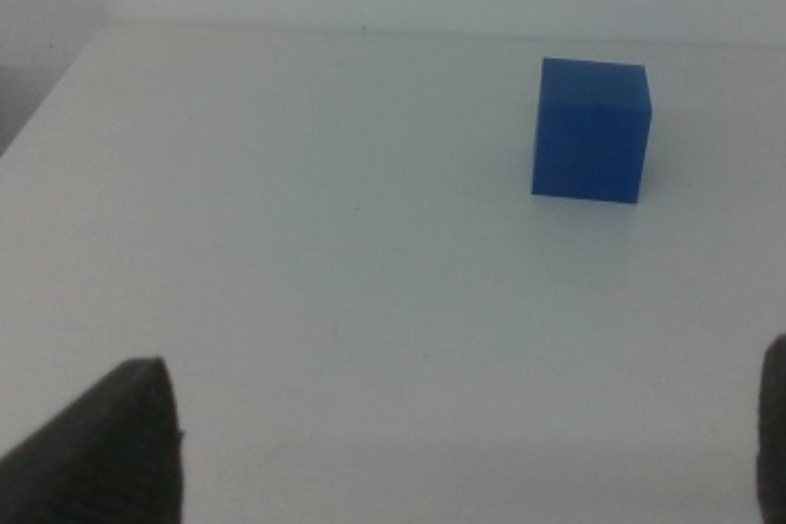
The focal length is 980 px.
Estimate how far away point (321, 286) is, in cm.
40.7
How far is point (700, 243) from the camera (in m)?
0.44
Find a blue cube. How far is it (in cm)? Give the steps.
Position in the image: (594, 94)
Edge pixels: (586, 199), (599, 63)
Apparent span = sqrt((599 - 586)^2 + (199 - 63)^2) = 137 px
Real span ≈ 6.6 cm
Distance from the camera = focal length * real span / apparent span = 980 * 6.6 / 137 = 47.2 cm
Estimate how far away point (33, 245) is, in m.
0.43
